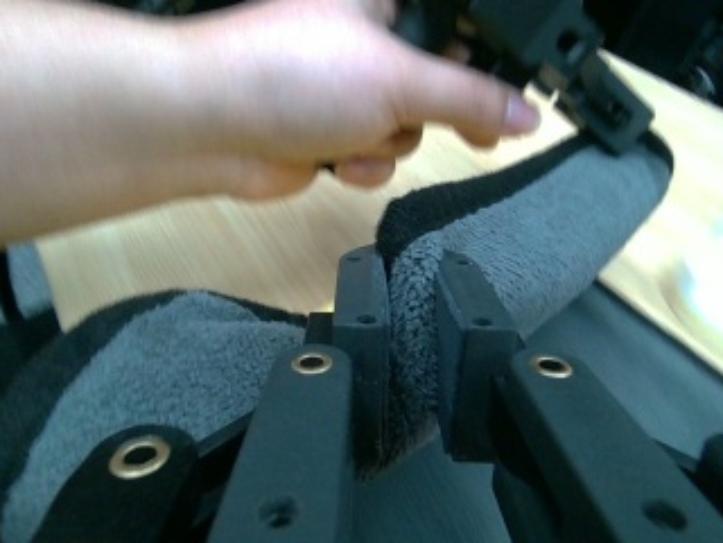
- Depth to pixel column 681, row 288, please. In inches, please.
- 10.5in
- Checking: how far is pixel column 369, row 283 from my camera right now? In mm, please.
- 93mm
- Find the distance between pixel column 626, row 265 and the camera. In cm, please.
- 29.7cm
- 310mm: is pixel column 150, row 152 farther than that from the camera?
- No
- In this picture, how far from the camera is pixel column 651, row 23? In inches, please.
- 48.7in
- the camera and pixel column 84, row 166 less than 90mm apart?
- No
